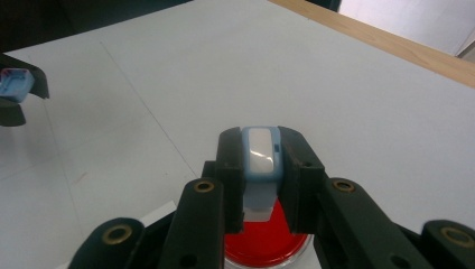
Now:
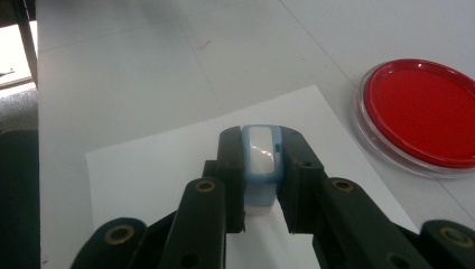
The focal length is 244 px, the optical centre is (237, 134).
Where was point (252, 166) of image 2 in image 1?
moved
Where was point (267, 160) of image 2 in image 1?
moved
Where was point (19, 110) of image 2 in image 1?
out of view
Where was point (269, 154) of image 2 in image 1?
moved
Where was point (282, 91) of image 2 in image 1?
[144, 212]
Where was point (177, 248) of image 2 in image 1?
on the gripper
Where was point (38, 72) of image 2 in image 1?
out of view
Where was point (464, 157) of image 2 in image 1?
[278, 253]
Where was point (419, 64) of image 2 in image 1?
hidden
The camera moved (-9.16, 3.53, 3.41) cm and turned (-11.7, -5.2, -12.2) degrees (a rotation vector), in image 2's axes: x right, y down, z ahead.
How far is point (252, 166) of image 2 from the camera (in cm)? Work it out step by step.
Match in image 1: it moved, so can't triangulate
Depth by eye ≈ 8.7 cm
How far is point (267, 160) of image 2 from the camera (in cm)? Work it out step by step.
Match in image 1: it moved, so can't triangulate
Depth by eye ≈ 8.7 cm
